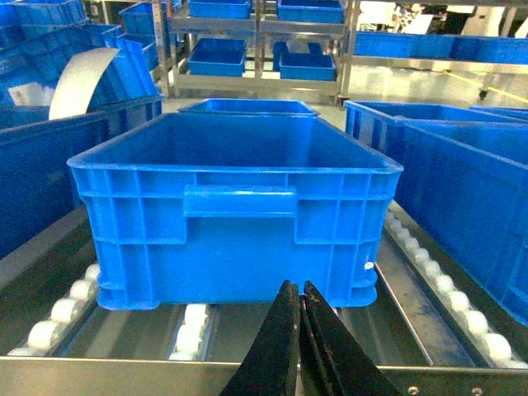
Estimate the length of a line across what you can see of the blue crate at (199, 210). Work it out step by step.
Actual span ≈ 29.1 cm
Opposite edges: (88, 212), (386, 207)
Span in the image = √((386 − 88)² + (212 − 207)²) = 298 px
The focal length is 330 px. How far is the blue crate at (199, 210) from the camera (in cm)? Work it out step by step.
Depth = focal length × actual span ÷ span in the image = 330 × 29.1 ÷ 298 = 32.2 cm
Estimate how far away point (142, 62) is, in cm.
98.8
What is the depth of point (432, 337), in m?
0.313
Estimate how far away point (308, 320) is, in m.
0.083
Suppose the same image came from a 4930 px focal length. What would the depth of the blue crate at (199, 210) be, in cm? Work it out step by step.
Depth = focal length × actual span ÷ span in the image = 4930 × 29.1 ÷ 298 = 481.4 cm
